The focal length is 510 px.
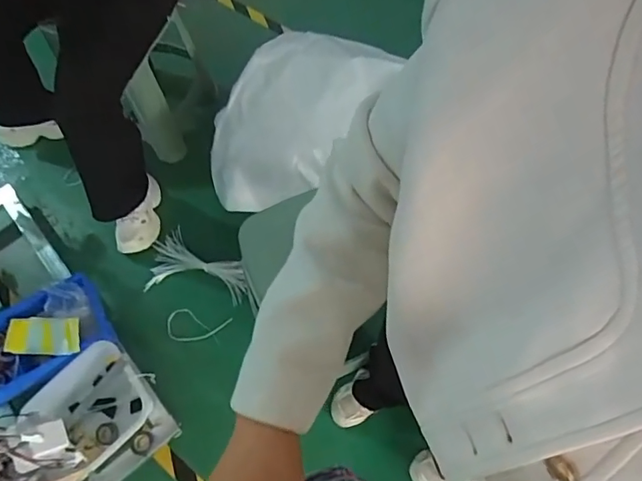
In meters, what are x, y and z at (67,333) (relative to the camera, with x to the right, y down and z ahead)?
(-0.630, 0.231, 1.261)

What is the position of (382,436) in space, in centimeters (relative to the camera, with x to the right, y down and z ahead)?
(15.5, 49.6, 128.3)

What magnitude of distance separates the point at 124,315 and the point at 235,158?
557 millimetres

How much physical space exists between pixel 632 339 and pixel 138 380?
4.015 ft

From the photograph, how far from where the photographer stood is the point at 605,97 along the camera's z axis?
0.649ft

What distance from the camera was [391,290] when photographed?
311mm

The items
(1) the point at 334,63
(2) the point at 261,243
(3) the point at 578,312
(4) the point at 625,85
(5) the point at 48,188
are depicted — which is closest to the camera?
(4) the point at 625,85

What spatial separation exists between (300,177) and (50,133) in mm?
950

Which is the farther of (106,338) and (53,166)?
(53,166)

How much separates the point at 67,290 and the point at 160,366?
0.316m

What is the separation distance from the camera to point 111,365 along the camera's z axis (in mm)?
1317

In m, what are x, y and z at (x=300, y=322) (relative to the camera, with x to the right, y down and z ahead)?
(-0.015, 0.059, 0.361)

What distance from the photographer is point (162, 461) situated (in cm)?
128.8

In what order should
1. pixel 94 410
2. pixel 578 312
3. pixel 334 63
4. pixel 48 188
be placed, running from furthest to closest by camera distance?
1. pixel 48 188
2. pixel 334 63
3. pixel 94 410
4. pixel 578 312

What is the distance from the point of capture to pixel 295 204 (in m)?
1.085

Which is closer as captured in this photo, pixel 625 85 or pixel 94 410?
pixel 625 85

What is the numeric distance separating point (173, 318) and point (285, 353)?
1.180 m

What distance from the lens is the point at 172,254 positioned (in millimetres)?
1545

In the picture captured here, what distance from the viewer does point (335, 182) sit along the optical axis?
0.400m

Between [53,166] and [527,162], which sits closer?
[527,162]

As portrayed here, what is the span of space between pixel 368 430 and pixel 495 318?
43.95 inches

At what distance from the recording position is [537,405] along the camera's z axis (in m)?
0.238

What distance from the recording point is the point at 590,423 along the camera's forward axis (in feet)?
0.718
